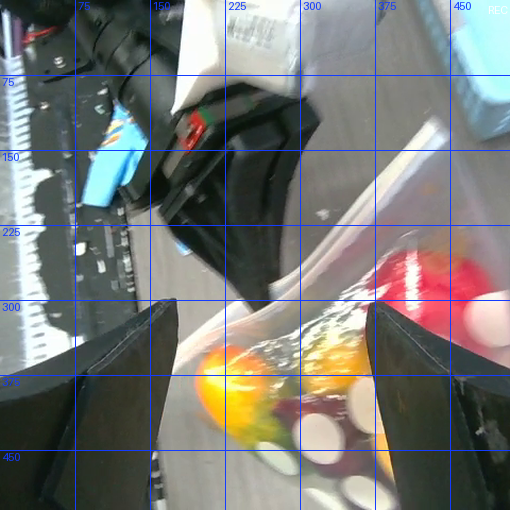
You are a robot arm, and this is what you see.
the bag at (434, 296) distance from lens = 0.230 m.
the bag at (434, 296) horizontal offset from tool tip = Right 0.089 m.
